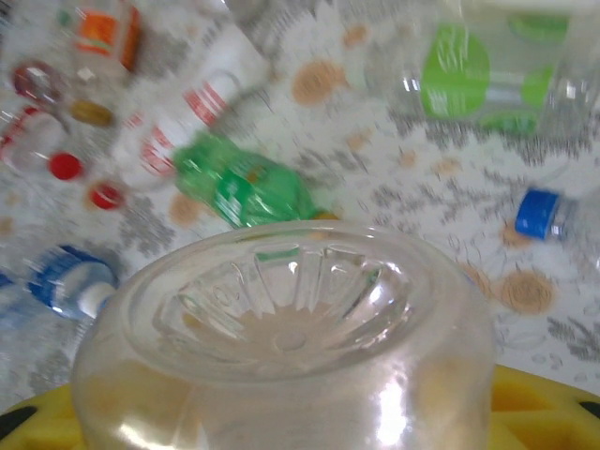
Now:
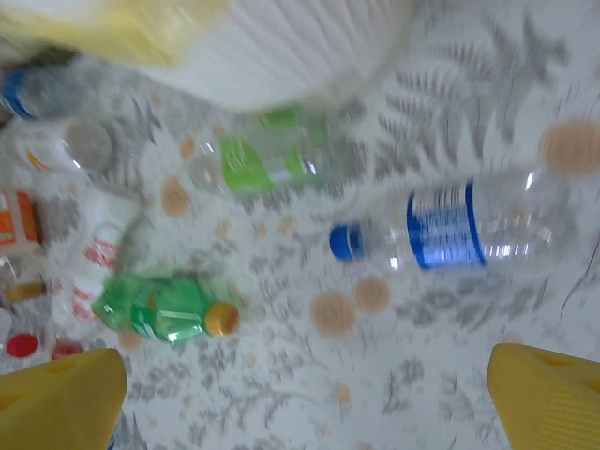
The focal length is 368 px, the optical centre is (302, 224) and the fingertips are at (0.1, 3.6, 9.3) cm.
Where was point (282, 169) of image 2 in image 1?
[512, 89]
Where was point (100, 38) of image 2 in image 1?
out of view
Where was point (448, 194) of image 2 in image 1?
out of view
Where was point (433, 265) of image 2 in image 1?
out of view
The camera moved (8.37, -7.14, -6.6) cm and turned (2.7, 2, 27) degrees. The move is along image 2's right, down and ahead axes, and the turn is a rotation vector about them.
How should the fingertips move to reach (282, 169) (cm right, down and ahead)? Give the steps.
Match in image 1: (512, 89)
Lens distortion: small
Corrected for the turn = (512, 89) rotated by (-2.7, -2, -27) degrees = (415, 35)
Disparity in y = 35 - 169 = -134 px
Pixels from centre = 35 - 224 = -189 px
Depth = (focal length · move down - pixels from centre · move ahead) / disparity = (368 · (-7.14) - (-189) · (-6.6)) / (-134) = (-2627.52 - 1247.4) / (-134) = -3874.92 / (-134) = 28.9 cm
Right of the camera = (x - centre x) · depth / focal length = (282 - 302) · 28.9 / 368 = -1.6 cm
Down from the camera = (y - centre y) · depth / focal length = (169 - 224) · 28.9 / 368 = -4.3 cm
Offset = (right, down, depth) - fingertips = (-1.6, -4.3, 28.9) - (0.1, 3.6, 9.3) = (-1.7, -7.9, 19.6) cm
Between the fingers? no
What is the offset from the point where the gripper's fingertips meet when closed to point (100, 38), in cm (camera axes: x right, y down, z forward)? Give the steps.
Match in image 1: out of view, so can't triangulate
Depth ≈ 16.6 cm
Right of the camera ≈ -9.3 cm
Down from the camera ≈ -8.5 cm
Offset = (right, down, depth) - fingertips = (-9.3, -8.5, 16.6) - (0.1, 3.6, 9.3) = (-9.4, -12.1, 7.3) cm
Between the fingers? no
